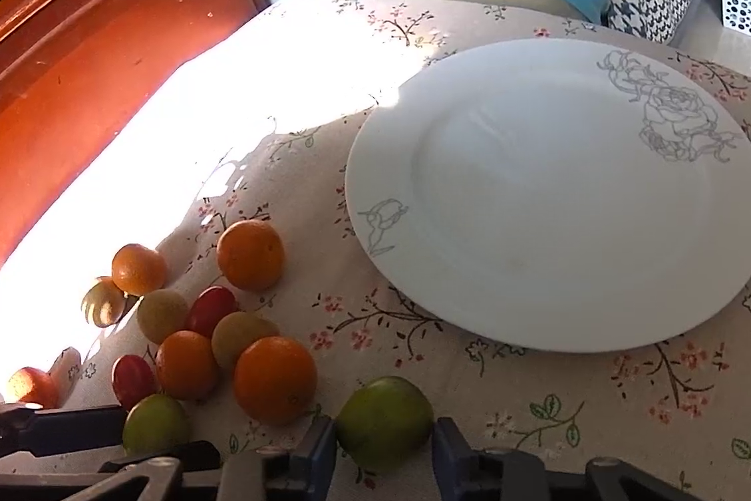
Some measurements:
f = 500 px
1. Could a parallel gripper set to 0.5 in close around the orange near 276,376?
No.
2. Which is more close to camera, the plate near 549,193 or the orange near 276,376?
The orange.
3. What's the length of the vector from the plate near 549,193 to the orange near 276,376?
About 5.7 in.
